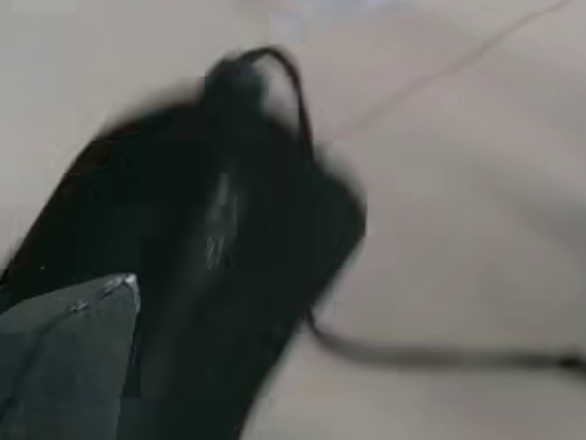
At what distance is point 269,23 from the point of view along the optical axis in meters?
0.417

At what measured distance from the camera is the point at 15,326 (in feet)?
0.253

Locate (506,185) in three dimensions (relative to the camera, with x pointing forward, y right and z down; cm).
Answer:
(33.3, 9.1, -1.4)

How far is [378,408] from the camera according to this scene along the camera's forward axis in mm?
230

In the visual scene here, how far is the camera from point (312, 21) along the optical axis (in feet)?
1.394

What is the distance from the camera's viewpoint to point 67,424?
7.8cm

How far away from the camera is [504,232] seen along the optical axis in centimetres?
30.6

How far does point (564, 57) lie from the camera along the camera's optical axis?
0.447 m

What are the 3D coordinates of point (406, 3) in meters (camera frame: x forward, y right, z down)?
(0.464, 0.067, -0.127)

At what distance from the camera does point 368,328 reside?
0.255 m

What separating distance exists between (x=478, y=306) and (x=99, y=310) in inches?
7.92

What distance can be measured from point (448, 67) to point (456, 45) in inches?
1.07

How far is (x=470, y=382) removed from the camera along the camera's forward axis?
0.798 ft

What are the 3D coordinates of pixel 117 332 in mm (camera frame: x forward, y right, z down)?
(96, -21, 14)
